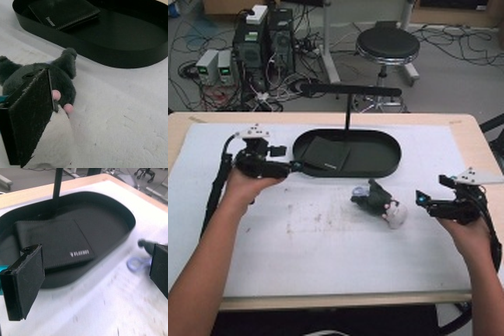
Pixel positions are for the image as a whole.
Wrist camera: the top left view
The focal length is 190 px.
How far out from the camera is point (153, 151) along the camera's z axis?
164mm

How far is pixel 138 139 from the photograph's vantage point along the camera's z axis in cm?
17.5

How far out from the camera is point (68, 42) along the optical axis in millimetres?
271

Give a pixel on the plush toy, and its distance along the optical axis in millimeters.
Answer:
(62, 84), 178 millimeters

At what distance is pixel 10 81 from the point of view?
0.175 metres

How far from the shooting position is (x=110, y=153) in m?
0.169

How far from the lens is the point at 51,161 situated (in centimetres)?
15.0

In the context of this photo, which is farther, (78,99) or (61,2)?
(61,2)

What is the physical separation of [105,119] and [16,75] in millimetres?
96

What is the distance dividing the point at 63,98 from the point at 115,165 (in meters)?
0.076

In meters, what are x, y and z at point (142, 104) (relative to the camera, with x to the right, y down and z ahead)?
(0.065, 0.023, 0.203)

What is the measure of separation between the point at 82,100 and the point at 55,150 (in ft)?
0.264

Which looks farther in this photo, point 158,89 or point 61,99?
point 158,89

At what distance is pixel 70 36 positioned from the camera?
0.260 meters

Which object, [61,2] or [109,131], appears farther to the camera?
[61,2]

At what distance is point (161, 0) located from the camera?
1.283 ft

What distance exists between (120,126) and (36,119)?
118 millimetres

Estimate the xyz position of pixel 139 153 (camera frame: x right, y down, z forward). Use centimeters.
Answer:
(5.1, 6.4, 16.5)
